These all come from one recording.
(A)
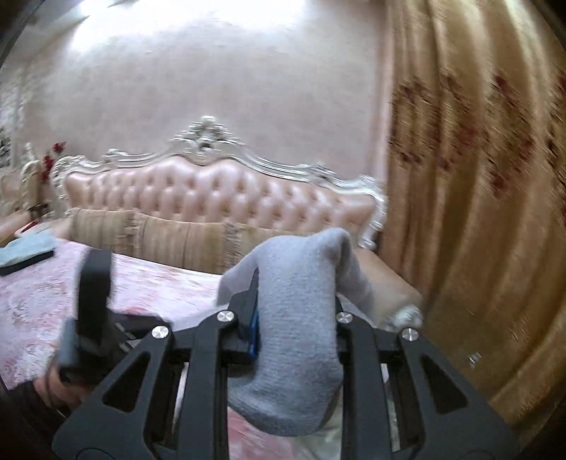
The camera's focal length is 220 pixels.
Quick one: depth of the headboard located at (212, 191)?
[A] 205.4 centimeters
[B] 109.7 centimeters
B

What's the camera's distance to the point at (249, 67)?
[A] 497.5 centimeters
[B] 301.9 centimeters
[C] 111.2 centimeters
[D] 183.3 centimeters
C

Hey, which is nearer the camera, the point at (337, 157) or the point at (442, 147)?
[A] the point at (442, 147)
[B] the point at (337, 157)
A

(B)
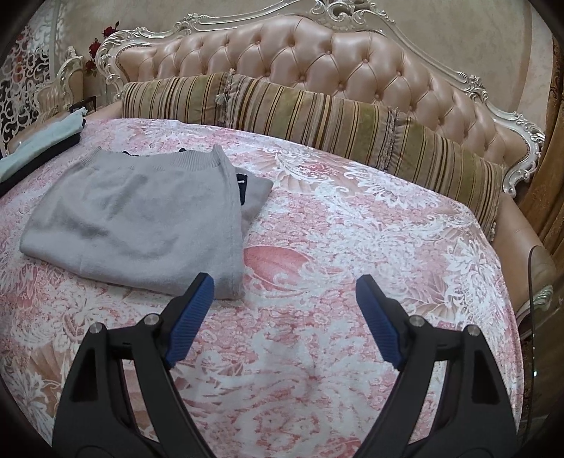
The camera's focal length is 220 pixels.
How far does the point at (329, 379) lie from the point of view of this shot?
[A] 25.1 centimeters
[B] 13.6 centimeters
B

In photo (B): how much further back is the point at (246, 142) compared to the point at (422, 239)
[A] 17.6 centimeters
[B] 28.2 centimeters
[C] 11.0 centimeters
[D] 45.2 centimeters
C

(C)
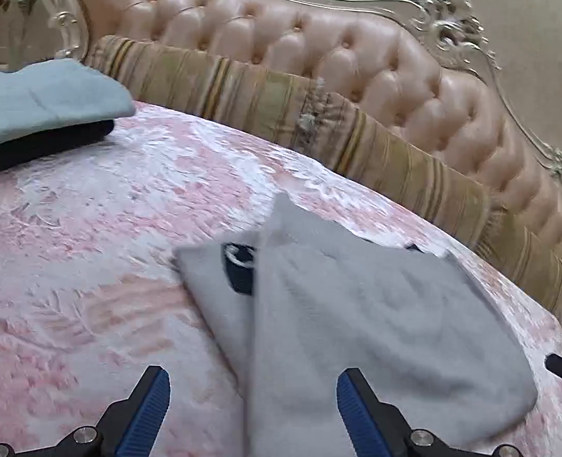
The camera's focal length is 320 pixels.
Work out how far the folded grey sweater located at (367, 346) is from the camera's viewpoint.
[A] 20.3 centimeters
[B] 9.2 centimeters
A

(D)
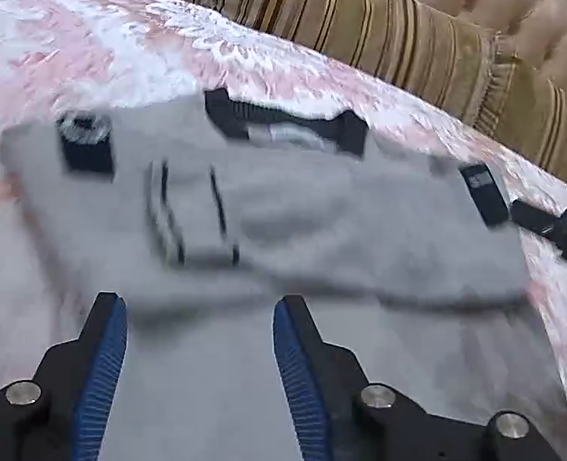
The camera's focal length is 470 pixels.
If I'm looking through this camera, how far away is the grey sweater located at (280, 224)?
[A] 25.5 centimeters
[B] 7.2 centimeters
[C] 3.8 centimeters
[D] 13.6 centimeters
A

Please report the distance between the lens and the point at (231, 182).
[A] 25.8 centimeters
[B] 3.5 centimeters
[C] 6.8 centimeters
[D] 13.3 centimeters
A

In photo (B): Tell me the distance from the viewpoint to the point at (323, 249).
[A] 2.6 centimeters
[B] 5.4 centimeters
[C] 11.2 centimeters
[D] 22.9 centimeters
D

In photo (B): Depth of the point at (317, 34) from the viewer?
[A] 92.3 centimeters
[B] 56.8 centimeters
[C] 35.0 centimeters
B

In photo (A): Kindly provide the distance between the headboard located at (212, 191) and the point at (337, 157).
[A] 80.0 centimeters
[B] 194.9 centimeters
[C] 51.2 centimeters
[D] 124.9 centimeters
A

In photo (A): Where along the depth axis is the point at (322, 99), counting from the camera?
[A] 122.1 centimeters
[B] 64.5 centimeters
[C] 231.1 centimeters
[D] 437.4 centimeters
A

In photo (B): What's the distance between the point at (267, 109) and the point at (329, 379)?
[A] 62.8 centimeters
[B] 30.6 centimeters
A

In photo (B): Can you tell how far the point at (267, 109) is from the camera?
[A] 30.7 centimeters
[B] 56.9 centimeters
B

